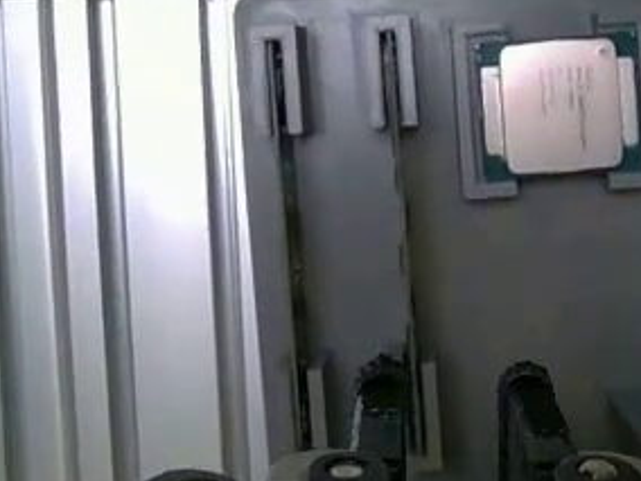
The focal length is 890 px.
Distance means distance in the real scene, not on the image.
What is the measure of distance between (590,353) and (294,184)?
115 mm

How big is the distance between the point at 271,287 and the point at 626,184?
123 mm

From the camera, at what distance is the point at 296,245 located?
12.03 inches

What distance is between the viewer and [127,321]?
32.3 centimetres

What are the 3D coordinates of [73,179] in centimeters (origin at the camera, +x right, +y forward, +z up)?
(-8.6, 31.5, 2.2)

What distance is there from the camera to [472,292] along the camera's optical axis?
11.89 inches

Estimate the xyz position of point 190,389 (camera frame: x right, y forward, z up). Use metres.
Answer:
(-0.045, 0.323, -0.051)

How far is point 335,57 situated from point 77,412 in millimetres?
155

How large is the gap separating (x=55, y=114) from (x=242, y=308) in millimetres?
94

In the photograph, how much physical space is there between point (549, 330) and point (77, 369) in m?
0.17

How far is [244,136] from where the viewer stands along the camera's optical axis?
304mm

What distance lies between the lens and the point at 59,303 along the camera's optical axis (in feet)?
1.06

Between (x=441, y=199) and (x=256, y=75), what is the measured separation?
0.245 ft

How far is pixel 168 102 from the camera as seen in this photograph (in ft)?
1.01

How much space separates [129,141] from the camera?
0.31 m

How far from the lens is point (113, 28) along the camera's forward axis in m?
0.31

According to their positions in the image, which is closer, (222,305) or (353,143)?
(353,143)

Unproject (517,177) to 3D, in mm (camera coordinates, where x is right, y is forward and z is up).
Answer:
(64, 286, 21)

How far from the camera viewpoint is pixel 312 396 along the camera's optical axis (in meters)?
0.29
